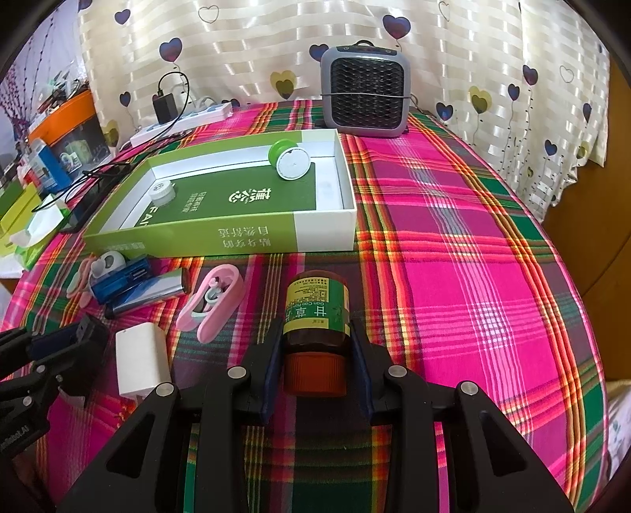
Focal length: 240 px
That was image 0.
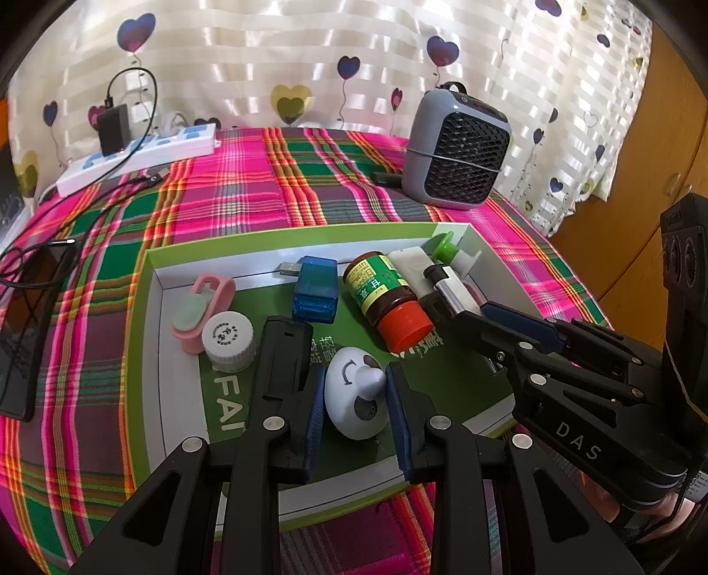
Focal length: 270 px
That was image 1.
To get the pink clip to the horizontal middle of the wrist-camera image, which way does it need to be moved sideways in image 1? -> right
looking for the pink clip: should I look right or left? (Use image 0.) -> left
